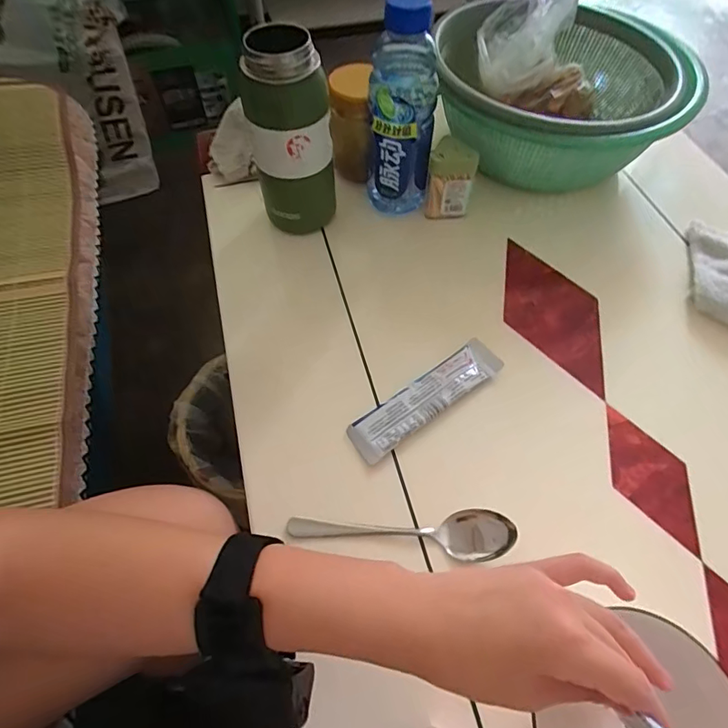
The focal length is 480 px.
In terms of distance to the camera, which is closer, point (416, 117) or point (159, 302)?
point (416, 117)

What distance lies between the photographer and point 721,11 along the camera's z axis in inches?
67.70

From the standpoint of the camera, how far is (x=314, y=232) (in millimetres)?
548

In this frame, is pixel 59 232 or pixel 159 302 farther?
pixel 159 302

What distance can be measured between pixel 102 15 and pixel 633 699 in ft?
4.03

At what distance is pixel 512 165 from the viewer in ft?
1.79

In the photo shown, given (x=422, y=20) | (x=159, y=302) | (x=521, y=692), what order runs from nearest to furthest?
1. (x=521, y=692)
2. (x=422, y=20)
3. (x=159, y=302)

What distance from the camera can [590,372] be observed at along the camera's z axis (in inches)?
17.84

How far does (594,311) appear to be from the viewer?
1.579ft

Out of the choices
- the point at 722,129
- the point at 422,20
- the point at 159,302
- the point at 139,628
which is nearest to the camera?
the point at 139,628

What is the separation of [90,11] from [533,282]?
0.97 meters

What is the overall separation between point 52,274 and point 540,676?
701mm

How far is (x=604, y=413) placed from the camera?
1.381 feet

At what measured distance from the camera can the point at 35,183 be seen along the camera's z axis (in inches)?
29.06

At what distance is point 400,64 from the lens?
44.8 centimetres

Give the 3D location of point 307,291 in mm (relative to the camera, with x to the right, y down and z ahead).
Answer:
(-63, -81, 534)

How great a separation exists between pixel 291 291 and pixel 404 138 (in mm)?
196

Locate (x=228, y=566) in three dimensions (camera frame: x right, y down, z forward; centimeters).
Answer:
(-7.5, 11.2, 26.3)

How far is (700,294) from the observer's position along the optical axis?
0.47 meters

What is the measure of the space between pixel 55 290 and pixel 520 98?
645 mm

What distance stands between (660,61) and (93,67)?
103.2 cm

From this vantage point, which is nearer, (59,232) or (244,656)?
(244,656)

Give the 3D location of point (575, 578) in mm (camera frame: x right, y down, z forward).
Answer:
(123, 125, 275)
